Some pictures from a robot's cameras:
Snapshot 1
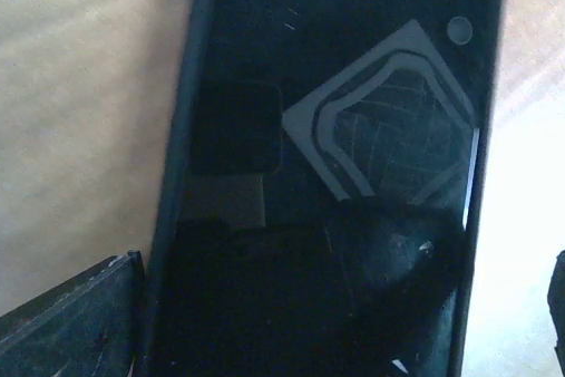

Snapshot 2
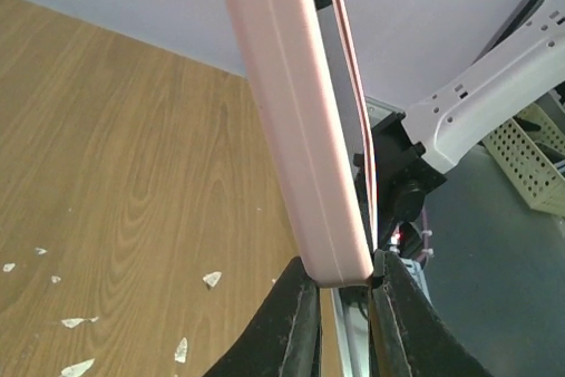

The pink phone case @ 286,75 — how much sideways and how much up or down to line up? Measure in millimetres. 9 millimetres to the left, then 50 millimetres up
